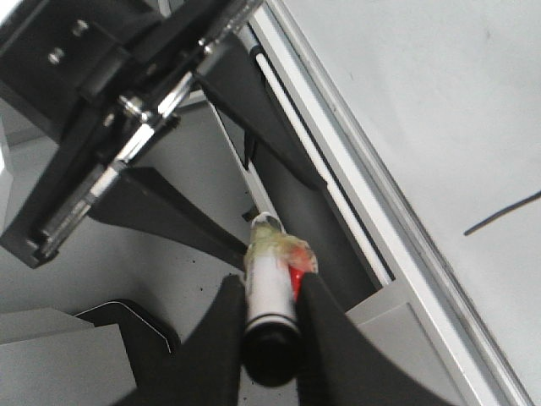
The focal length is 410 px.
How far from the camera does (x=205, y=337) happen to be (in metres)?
0.080

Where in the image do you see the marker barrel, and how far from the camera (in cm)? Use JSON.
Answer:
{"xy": [269, 292], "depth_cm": 10.2}

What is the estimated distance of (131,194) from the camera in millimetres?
171

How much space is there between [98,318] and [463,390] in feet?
2.862

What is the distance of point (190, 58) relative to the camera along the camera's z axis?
175 mm

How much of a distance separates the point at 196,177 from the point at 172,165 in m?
0.087

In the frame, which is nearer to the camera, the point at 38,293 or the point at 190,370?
the point at 190,370

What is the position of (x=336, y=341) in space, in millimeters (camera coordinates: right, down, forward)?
(12, 28, 78)

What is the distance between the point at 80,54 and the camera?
6.04 inches

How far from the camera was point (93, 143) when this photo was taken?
16.6cm

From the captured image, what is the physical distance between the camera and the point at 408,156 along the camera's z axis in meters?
0.280

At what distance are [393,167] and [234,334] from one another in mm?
244

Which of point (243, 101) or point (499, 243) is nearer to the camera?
point (243, 101)

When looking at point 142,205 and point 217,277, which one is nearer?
point 142,205

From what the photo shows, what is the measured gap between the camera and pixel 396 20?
0.804 feet

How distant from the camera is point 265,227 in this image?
164 millimetres

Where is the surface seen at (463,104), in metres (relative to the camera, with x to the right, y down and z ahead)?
(0.100, -0.047, 0.219)

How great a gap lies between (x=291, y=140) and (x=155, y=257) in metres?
1.088
